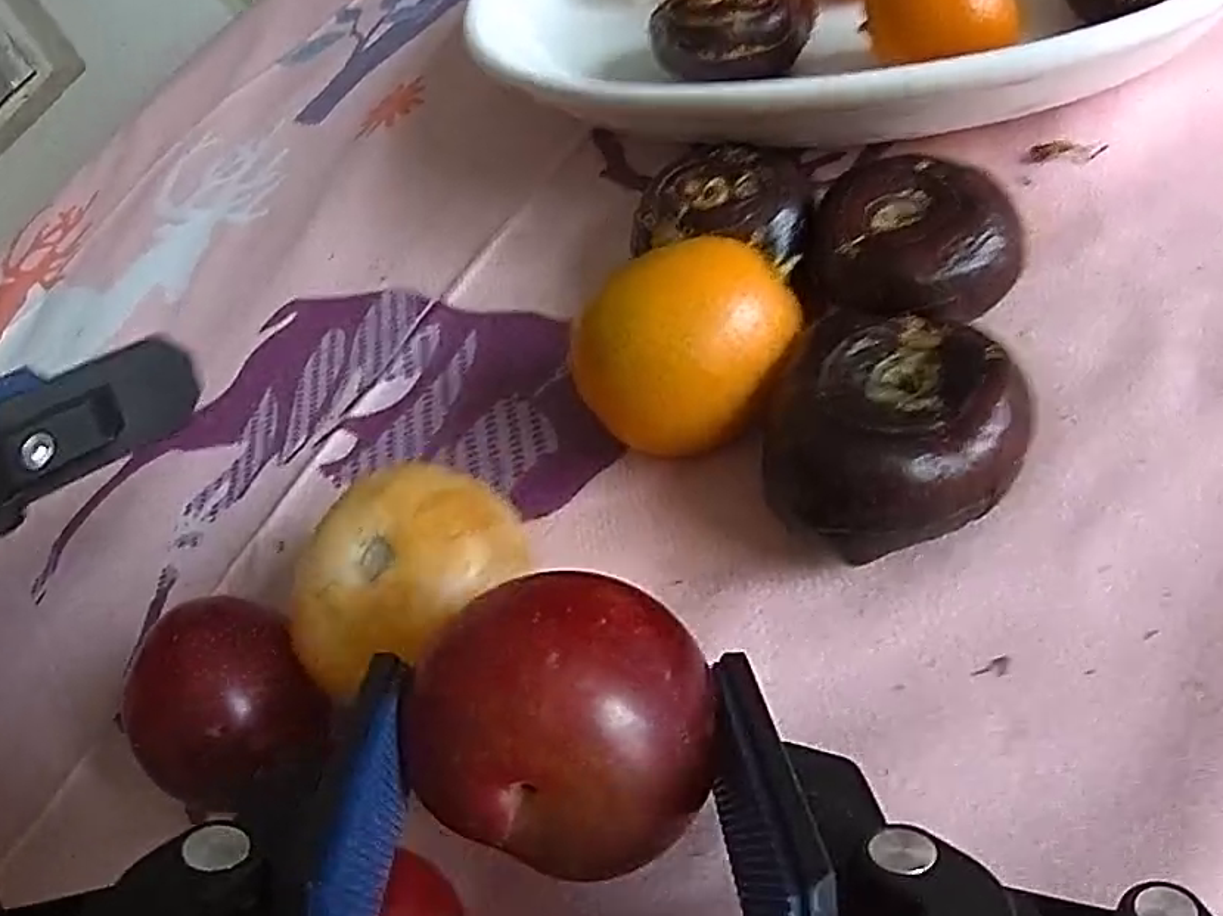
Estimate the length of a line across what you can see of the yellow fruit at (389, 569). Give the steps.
Actual size ≈ 4.3 cm
Edges: (293, 651), (489, 487)
Size in the image = sqrt((489 - 293)^2 + (651 - 487)^2) = 256 px
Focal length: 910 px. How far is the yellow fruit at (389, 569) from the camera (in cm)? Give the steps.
Depth = focal length * actual size / size in the image = 910 * 4.3 / 256 = 15.3 cm
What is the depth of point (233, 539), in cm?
20.8
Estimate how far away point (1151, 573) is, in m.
0.115
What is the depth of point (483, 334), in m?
0.217
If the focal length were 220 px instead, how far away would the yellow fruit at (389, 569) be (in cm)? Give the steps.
Depth = focal length * actual size / size in the image = 220 * 4.3 / 256 = 3.7 cm
